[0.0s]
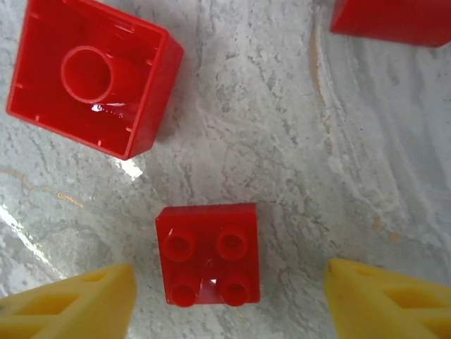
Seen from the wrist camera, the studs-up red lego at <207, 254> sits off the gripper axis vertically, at 1.1 cm up.
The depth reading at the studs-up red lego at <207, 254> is 8.7 cm.
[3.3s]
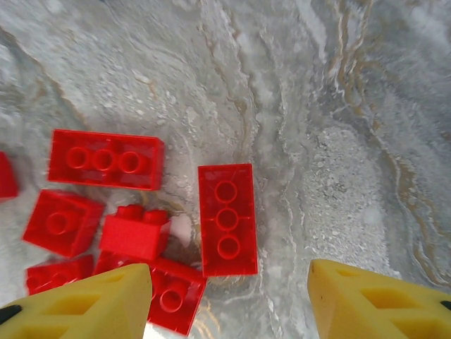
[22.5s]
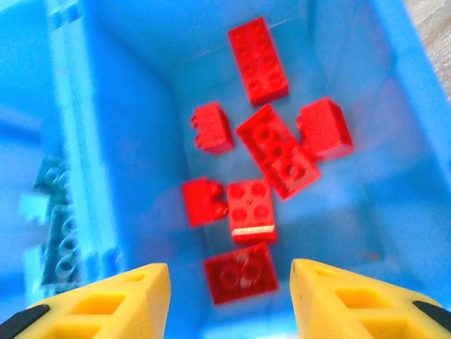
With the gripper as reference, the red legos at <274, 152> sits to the right.
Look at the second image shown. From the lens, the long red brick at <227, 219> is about 16.1 cm away.
